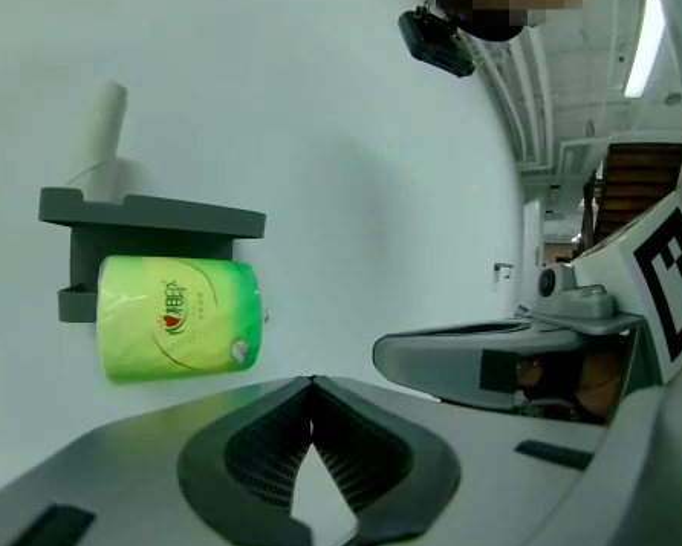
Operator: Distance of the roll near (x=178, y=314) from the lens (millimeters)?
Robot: Roughly 111 mm.
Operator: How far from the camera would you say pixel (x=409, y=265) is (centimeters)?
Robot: It's roughly 51.3 cm from the lens.
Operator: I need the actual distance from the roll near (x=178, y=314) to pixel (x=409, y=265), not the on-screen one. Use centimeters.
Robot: Somewhere around 47.3 cm.
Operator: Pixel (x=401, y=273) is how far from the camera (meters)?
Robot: Roughly 0.491 m from the viewpoint.
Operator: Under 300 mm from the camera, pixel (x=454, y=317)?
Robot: No.
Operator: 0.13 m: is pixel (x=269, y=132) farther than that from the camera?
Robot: Yes.
